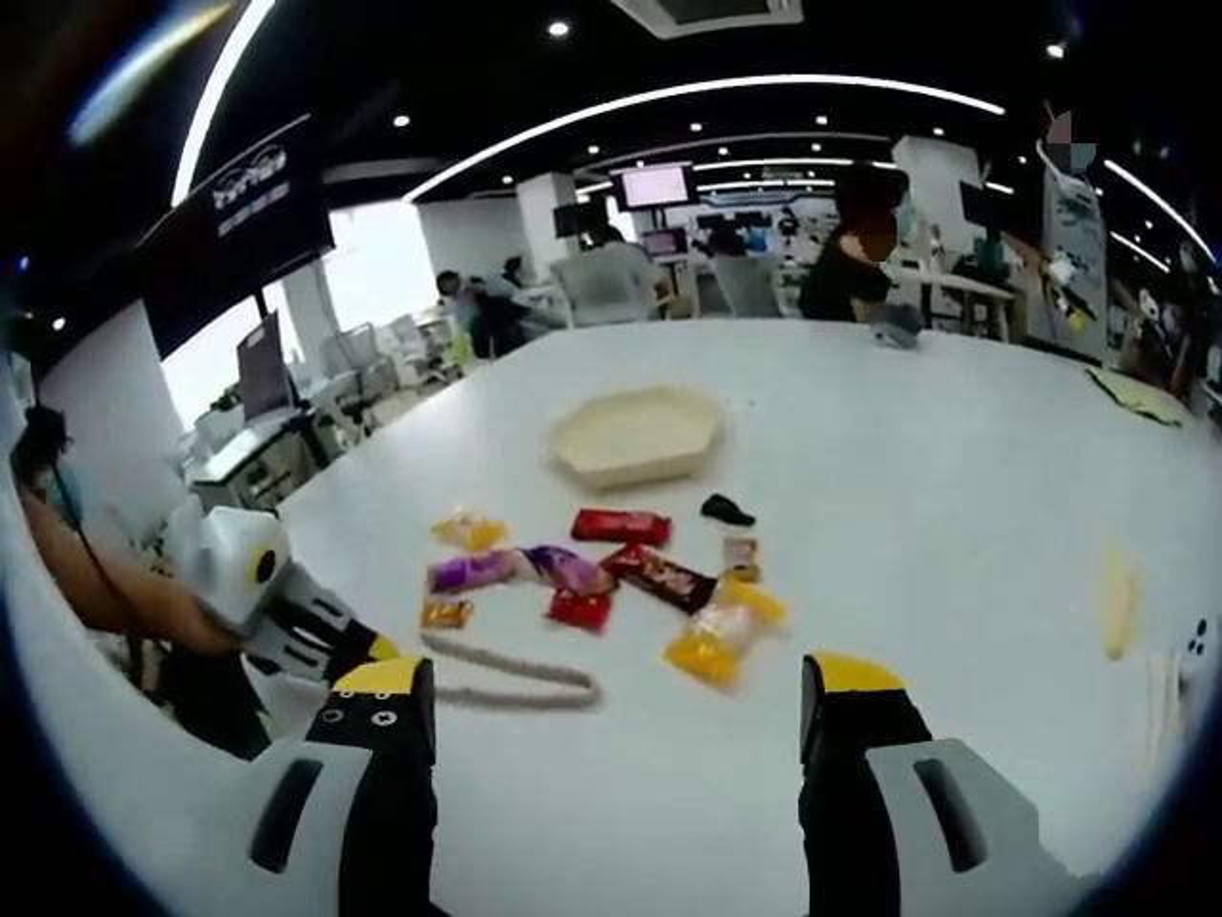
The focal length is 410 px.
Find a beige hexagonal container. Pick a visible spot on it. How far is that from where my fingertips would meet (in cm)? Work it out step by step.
Where the fingertips would meet: at (651, 638), depth: about 12.8 cm
Beige hexagonal container: at (642, 434), depth: about 48.8 cm
Forward = object depth - fingertip depth = 48.8 - 12.8 = 36.0 cm
Right of the fingertips: about 1.8 cm
Down from the fingertips: about -10.2 cm
Straight-line distance = sqrt(forward^2 + right^2 + down^2) = sqrt(36.0^2 + 1.8^2 + (-10.2)^2) = 37.5 cm
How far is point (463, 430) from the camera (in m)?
0.642
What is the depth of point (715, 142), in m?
4.056
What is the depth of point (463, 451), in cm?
56.4
